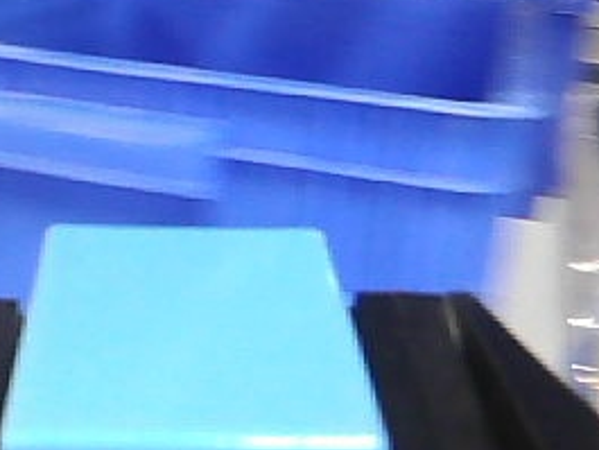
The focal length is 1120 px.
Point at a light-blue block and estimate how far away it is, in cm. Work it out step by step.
Pixel: (193, 439)
Edge pixels: (1, 439), (385, 439)
Apparent size = 385 − 1 = 384 px
Real size ≈ 3.2 cm
Depth = focal length × real size / apparent size = 1120 × 3.2 / 384 = 9.3 cm
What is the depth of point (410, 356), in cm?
10.9
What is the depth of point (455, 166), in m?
0.397
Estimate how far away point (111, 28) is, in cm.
85.5
